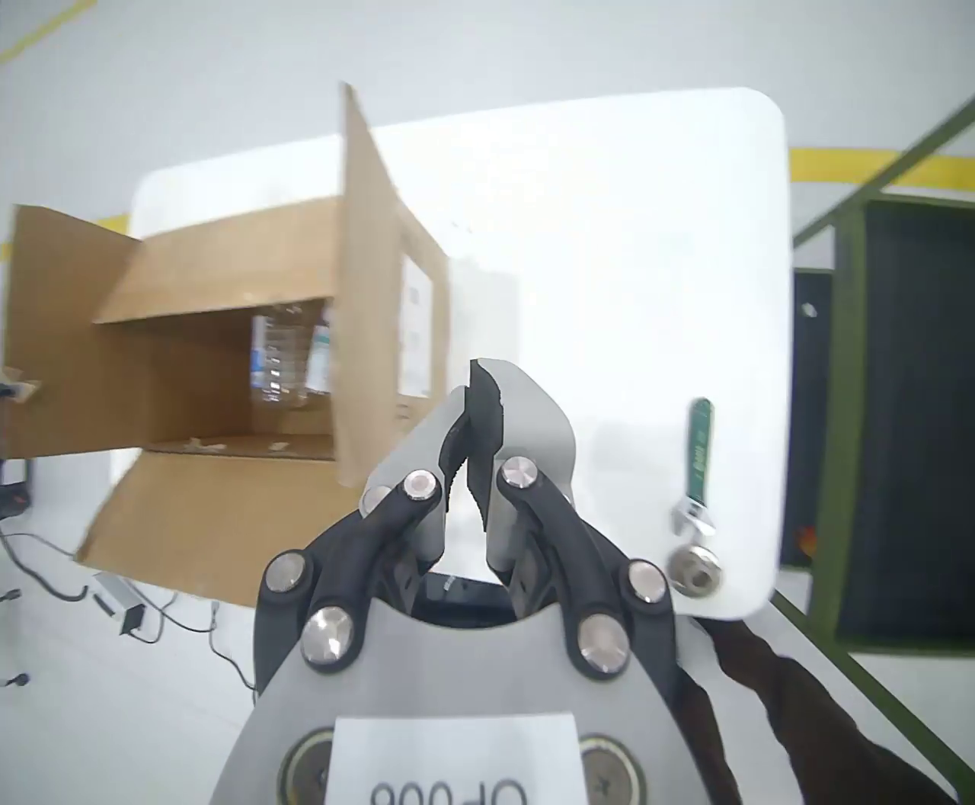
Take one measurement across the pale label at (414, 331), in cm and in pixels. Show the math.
Actual size ~ 12.7 cm
Edges: (414, 396), (416, 265)
Size in pixels = sqrt((416 - 414)**2 + (396 - 265)**2) = 131 px
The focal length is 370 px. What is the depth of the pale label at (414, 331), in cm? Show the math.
Distance from the camera = focal length * actual size / size in pixels = 370 * 12.7 / 131 = 35.9 cm
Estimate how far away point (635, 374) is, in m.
0.41
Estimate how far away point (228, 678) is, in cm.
127.4
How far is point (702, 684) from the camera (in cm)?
94.1
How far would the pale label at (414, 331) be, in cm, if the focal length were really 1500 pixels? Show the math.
Distance from the camera = focal length * actual size / size in pixels = 1500 * 12.7 / 131 = 145.4 cm
